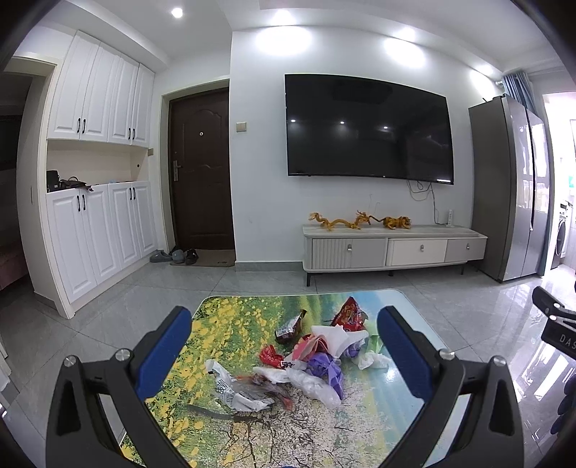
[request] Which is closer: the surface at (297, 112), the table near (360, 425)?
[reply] The table near (360, 425).
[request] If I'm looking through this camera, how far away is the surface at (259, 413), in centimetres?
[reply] 26 cm.
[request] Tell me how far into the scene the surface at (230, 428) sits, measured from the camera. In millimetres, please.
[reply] 226 mm.
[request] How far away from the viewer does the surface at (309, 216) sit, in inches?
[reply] 71 in.
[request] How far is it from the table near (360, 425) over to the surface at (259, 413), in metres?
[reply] 0.15 m.
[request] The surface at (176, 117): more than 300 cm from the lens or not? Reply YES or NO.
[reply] NO.
